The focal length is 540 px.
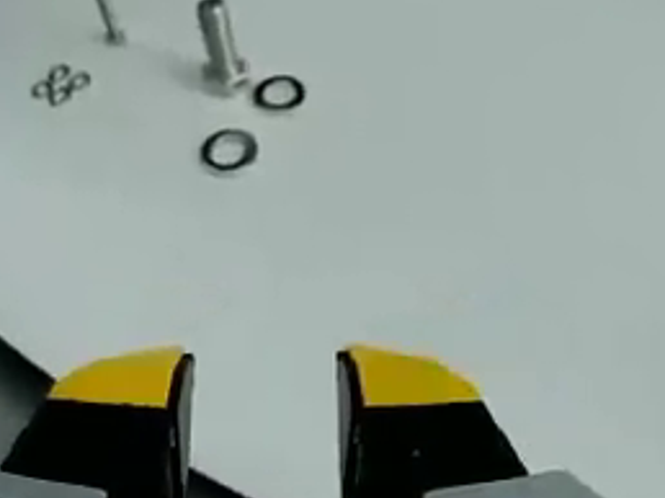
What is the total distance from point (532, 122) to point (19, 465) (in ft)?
1.116

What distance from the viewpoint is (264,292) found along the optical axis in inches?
11.00

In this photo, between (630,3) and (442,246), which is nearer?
(442,246)

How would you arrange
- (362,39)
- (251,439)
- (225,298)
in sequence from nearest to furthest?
(251,439), (225,298), (362,39)

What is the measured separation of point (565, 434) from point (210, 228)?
0.218 m

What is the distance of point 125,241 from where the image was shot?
295mm

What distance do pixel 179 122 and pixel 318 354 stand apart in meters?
0.182

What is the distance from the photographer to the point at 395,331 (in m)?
0.268

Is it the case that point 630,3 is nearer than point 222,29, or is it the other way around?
point 222,29

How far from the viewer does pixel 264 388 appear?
0.831 ft

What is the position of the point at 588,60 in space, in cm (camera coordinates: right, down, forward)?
(20.1, -12.9, 36.6)

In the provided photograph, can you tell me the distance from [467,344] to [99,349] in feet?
0.601

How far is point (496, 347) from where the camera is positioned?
0.261 m

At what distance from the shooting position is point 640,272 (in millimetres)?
277

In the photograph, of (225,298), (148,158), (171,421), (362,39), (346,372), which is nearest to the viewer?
(171,421)

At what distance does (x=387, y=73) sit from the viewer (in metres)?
0.362

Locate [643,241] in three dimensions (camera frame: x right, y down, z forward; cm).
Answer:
(18.4, 0.7, 28.7)

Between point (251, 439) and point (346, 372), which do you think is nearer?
point (346, 372)

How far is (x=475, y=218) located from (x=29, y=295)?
9.98 inches

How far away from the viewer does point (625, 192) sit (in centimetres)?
30.5

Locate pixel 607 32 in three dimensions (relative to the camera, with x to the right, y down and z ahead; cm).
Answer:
(23.3, -16.0, 38.4)

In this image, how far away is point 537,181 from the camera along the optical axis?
0.311 m

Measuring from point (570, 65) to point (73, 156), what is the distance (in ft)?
1.183
